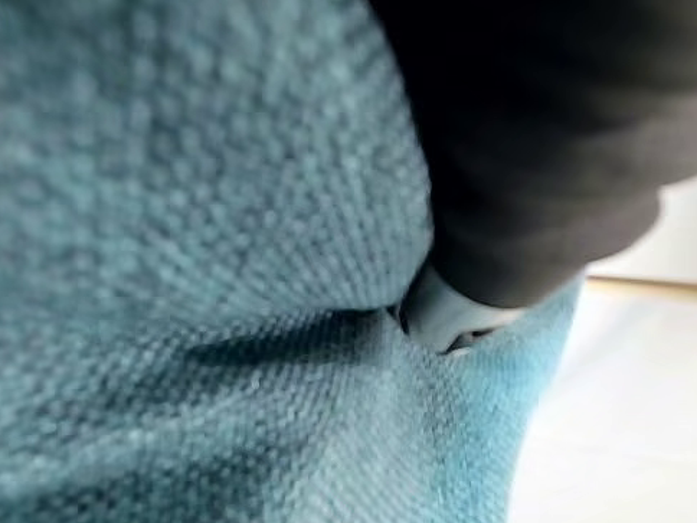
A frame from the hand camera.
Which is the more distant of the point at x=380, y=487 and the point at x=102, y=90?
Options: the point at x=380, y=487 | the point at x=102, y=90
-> the point at x=380, y=487
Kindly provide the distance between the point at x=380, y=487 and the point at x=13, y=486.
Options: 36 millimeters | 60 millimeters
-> 60 millimeters
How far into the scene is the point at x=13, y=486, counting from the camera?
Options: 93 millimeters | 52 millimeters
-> 52 millimeters
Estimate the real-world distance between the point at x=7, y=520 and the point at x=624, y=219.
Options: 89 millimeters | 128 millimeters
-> 89 millimeters
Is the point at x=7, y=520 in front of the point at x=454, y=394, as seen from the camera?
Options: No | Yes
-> Yes
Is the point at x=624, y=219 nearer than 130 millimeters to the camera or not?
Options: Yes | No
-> Yes
